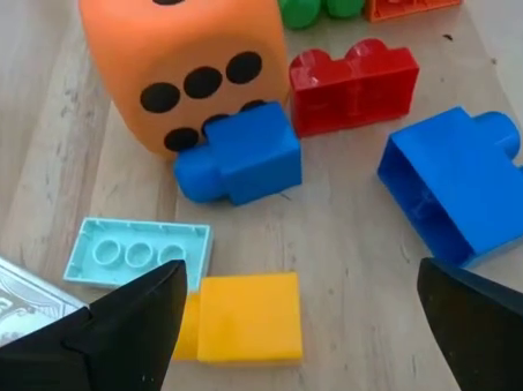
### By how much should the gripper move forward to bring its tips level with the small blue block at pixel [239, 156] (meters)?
0.072m

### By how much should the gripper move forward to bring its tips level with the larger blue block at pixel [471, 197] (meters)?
0.046m

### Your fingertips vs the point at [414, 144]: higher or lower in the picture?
lower

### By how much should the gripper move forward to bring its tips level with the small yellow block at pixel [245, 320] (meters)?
0.018m

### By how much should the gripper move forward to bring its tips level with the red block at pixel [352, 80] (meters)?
0.097m

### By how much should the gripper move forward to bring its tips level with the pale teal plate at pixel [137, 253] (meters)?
0.059m

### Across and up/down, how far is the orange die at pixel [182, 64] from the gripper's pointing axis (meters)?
left by 0.043m / up by 0.058m

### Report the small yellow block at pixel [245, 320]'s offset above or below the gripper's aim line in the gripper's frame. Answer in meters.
down by 0.030m

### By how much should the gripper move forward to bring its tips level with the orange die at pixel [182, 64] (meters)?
0.063m

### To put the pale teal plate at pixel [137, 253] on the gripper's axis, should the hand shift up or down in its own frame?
down

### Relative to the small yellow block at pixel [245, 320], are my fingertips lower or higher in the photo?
higher

